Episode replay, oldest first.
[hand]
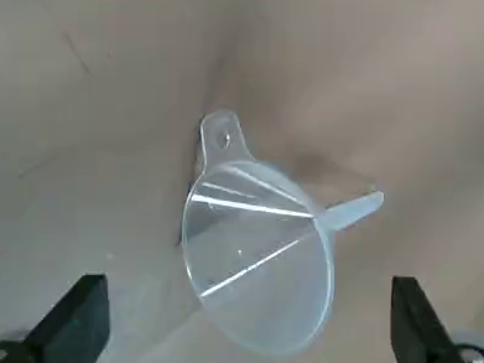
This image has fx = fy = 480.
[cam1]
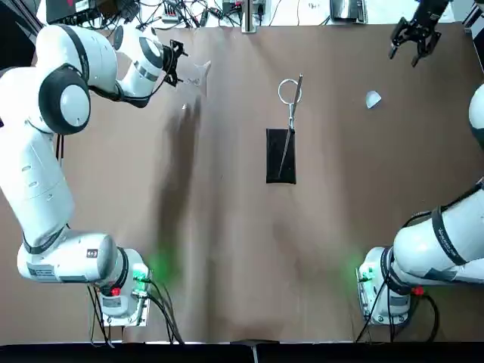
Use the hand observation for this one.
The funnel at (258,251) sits 9.1 cm from the gripper's fingertips.
